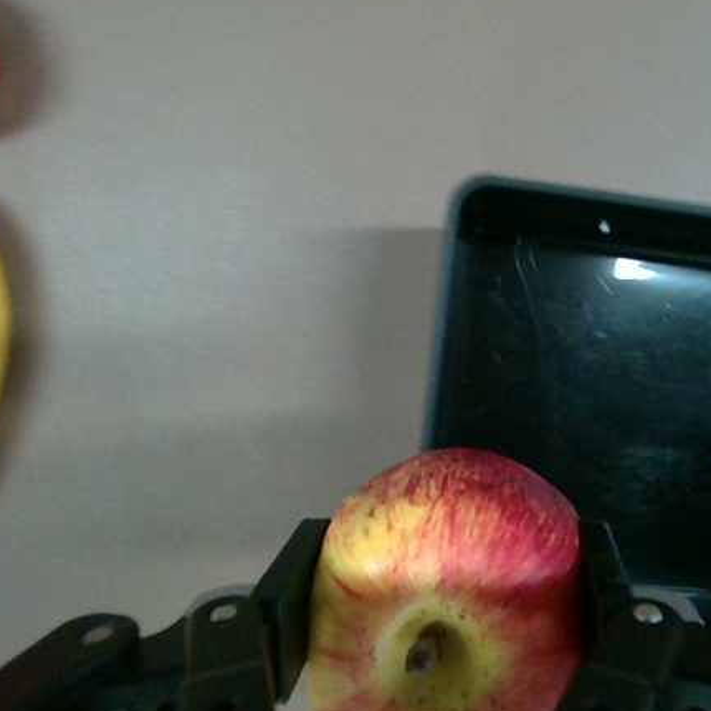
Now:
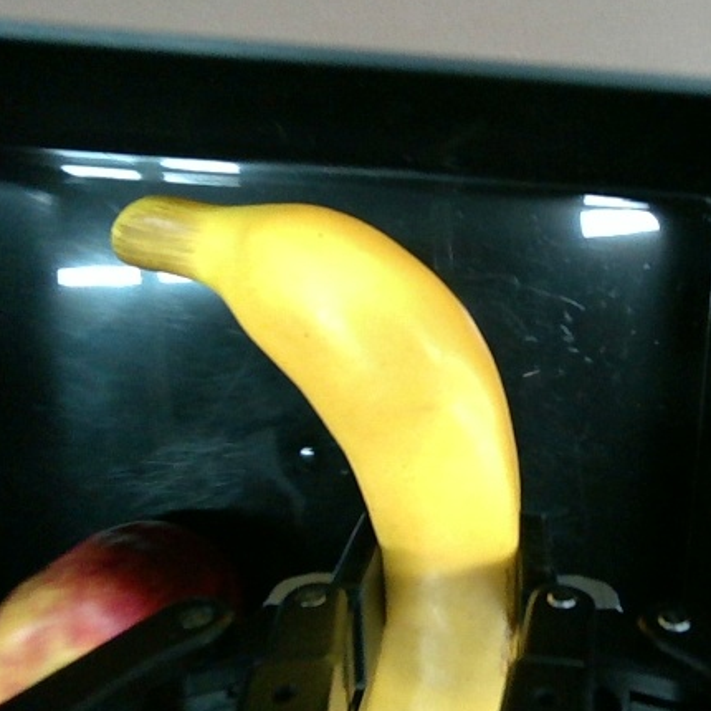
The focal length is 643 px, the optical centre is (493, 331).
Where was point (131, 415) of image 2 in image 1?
[598, 427]
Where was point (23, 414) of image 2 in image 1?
[525, 422]
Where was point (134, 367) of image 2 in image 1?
[604, 394]
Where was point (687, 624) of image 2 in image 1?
on the gripper
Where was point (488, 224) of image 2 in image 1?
out of view
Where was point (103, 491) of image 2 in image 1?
[572, 480]
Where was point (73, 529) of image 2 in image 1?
hidden
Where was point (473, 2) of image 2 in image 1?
out of view
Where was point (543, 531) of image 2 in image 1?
on the gripper
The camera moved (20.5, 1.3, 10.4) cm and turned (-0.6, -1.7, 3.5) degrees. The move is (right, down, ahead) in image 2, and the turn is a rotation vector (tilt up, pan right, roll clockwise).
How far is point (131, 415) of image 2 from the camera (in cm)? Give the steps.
Match in image 1: (598, 427)
Lens distortion: small
Corrected for the turn = (598, 427) rotated by (0.6, 1.7, -3.5) degrees = (623, 413)
Shift in x = 623 − 131 = 492 px
Pixels from centre = 623 − 493 = 130 px
Depth = (focal length × move right − pixels from centre × move ahead) / shift = (643 × 20.5 − 130 × 10.4) / 492 = (13181.5 − 1352) / 492 = 11829.5 / 492 = 24.0 cm
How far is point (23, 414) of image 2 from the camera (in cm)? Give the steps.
Match in image 1: (525, 422)
Lens distortion: small
Corrected for the turn = (525, 422) rotated by (0.6, 1.7, -3.5) degrees = (549, 413)
Shift in x = 549 − 23 = 526 px
Pixels from centre = 549 − 493 = 56 px
Depth = (focal length × move right − pixels from centre × move ahead) / shift = (643 × 20.5 − 56 × 10.4) / 526 = (13181.5 − 582.4) / 526 = 12599.1 / 526 = 24.0 cm
